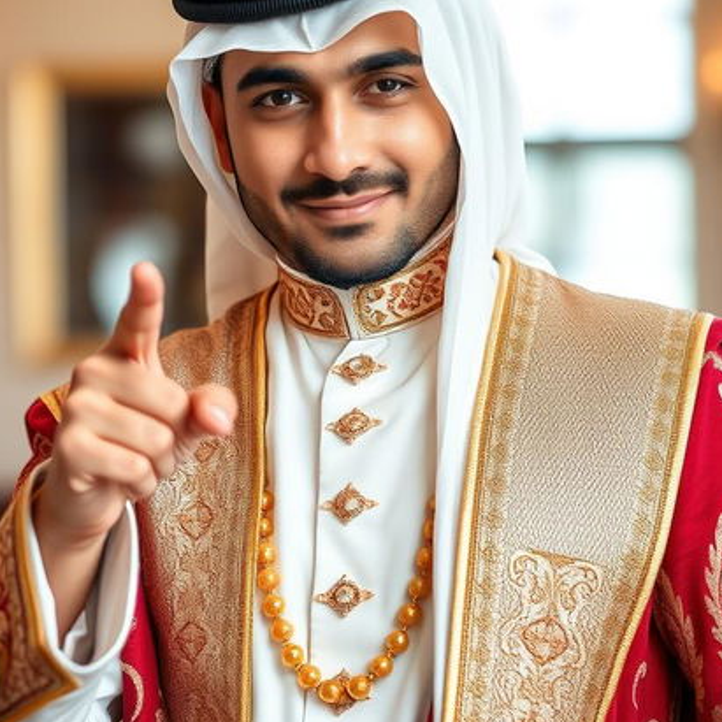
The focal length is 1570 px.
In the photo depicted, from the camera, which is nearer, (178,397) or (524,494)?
(178,397)

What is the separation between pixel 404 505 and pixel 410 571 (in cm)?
7

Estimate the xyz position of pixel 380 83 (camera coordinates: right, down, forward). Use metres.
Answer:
(0.02, -0.28, 1.60)

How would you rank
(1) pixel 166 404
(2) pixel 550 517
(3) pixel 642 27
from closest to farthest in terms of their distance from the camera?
(1) pixel 166 404 < (2) pixel 550 517 < (3) pixel 642 27

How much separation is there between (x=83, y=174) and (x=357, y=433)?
20.8 feet

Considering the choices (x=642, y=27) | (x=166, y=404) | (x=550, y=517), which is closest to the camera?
(x=166, y=404)

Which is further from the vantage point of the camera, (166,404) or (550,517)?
(550,517)

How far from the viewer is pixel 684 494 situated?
5.07ft

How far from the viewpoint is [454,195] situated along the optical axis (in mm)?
1655

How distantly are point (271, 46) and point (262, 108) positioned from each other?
7cm

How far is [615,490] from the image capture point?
1550 mm

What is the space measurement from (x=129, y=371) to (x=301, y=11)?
449 mm

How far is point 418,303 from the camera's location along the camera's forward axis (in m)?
1.71

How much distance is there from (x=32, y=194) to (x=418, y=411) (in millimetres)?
6305

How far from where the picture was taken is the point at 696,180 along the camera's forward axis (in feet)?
24.9

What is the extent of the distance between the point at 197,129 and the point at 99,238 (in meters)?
6.08

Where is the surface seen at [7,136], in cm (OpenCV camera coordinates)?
(-173, -110, 769)

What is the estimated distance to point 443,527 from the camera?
1.55 m

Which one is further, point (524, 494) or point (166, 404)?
point (524, 494)

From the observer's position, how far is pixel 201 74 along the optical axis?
1.74m

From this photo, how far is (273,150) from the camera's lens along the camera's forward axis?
5.24 feet

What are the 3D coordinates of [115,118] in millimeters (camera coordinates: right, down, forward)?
(-1212, -1195, 7729)

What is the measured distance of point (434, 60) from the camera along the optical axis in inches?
63.0
